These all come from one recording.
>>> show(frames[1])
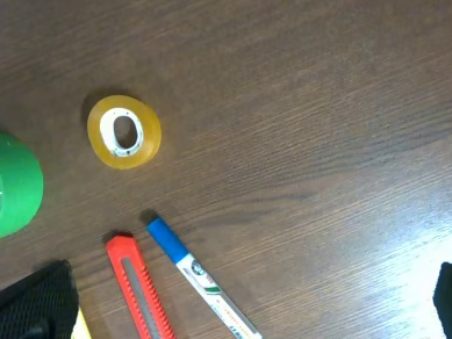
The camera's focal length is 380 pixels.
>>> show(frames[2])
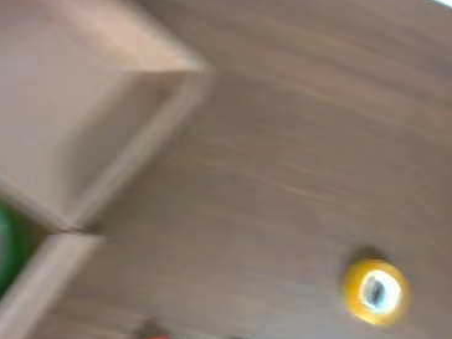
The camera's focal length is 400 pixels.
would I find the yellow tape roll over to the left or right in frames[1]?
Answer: left
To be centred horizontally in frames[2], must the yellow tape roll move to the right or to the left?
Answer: left
